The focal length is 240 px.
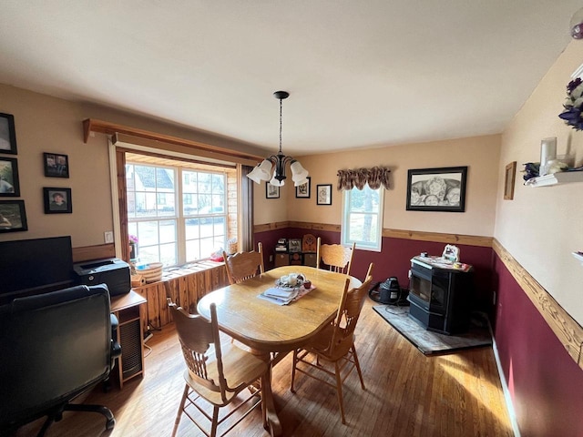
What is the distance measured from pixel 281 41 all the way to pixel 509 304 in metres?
2.65

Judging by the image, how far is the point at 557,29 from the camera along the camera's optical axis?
115cm

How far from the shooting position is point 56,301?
128 centimetres

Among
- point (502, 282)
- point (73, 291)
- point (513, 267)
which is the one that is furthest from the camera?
point (502, 282)

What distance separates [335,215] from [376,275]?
120 cm

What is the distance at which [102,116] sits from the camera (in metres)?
2.23

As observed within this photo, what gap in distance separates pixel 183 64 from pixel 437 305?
330 centimetres

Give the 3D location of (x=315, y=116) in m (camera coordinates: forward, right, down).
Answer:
(2.44, 0.24, -1.03)

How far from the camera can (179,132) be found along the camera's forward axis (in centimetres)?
284

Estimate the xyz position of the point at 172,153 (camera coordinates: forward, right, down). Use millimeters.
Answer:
(2846, -1401, -767)

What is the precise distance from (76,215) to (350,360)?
2.70 metres

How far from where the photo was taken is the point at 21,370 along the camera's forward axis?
122 centimetres

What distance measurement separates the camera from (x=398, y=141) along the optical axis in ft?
11.2

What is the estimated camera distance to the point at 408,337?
105 inches

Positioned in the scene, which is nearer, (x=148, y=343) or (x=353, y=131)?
(x=148, y=343)

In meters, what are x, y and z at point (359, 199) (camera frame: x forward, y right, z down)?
(4.10, 1.15, -0.32)

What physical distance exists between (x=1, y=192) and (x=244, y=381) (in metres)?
2.20

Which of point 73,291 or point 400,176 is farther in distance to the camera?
point 400,176

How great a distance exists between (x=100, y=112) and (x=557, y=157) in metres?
3.25

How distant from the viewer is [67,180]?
2.08 metres

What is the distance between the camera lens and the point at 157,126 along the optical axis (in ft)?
8.61

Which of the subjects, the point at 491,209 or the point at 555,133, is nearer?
the point at 555,133

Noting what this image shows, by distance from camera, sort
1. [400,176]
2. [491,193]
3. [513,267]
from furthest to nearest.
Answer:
[400,176] > [491,193] > [513,267]
